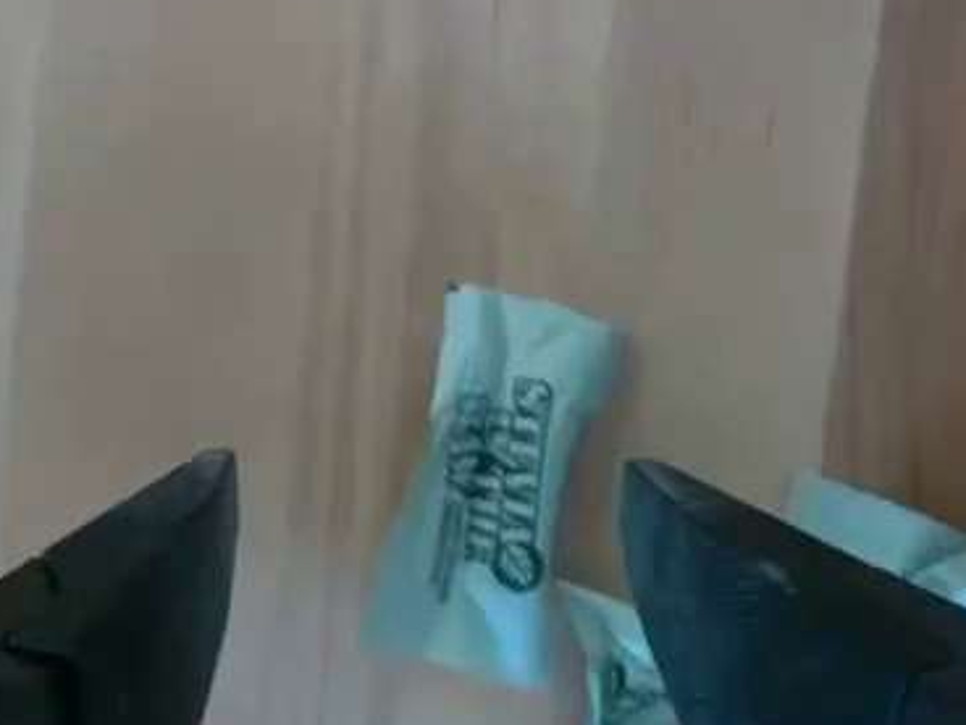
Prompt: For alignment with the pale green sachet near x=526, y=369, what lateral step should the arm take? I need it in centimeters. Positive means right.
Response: +1.5

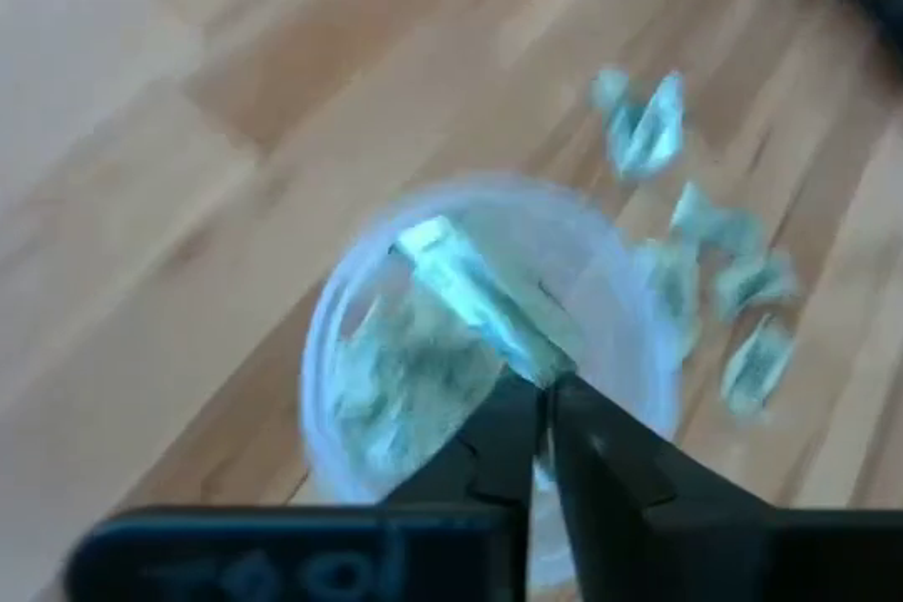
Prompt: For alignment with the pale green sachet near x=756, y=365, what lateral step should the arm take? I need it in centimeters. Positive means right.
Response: +12.9

